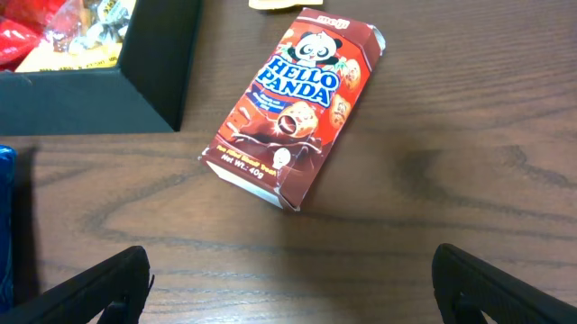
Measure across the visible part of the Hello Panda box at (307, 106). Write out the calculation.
Actual size: about 6.9 cm
Edge pixels: (253, 78), (341, 125)
Size in pixels = sqrt((341 - 253)^2 + (125 - 78)^2) = 100 px
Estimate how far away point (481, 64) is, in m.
0.24
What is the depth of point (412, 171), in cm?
21.0
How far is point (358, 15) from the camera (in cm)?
27.0
